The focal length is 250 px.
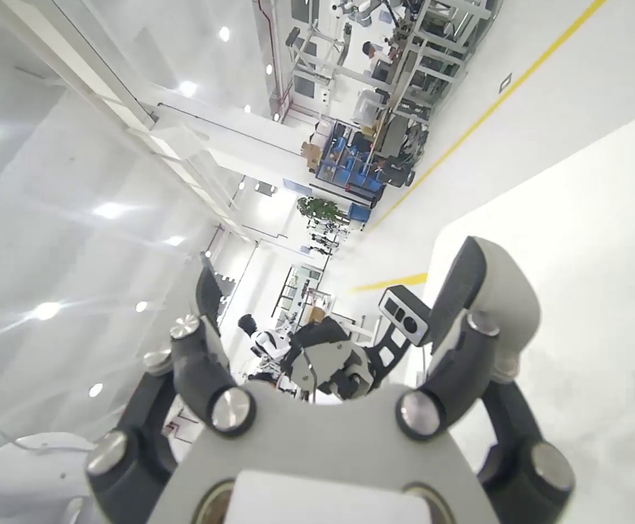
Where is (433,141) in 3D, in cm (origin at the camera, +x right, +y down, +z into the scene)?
(171.6, -179.1, 338.8)

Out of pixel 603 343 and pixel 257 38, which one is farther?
pixel 257 38

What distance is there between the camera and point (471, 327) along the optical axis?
8.3 centimetres

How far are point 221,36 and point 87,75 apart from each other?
3.36 m

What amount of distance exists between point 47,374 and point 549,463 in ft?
22.40

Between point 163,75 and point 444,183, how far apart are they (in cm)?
558.9

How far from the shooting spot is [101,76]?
125.09 inches

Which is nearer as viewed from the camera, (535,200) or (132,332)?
(535,200)

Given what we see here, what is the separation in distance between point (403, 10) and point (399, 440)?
483.4cm

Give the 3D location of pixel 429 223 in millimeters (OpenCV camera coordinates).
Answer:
(1234, -429, 2621)

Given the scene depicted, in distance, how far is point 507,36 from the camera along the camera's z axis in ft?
6.92

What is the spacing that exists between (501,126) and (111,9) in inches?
207.85

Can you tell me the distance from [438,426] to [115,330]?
743.0cm

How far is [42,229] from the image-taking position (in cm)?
388.0

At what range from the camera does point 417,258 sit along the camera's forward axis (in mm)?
2607

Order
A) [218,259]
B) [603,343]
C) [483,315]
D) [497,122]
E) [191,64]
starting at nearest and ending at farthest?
1. [483,315]
2. [603,343]
3. [497,122]
4. [191,64]
5. [218,259]

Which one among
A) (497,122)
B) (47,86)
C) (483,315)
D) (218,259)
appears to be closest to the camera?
(483,315)

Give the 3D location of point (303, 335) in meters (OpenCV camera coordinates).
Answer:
(-0.015, 0.083, 0.300)

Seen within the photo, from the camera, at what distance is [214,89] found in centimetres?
555.8

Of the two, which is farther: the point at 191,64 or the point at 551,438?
the point at 191,64

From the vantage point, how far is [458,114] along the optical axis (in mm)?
2763

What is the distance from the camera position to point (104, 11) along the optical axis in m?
3.19

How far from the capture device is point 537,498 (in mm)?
67
